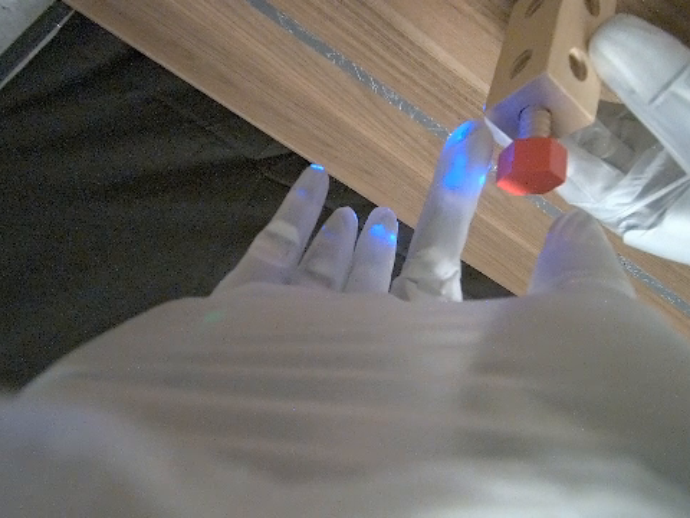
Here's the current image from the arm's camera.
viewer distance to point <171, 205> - 549 mm
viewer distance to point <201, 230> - 552 mm
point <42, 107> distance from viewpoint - 536 mm
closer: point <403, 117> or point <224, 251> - point <403, 117>
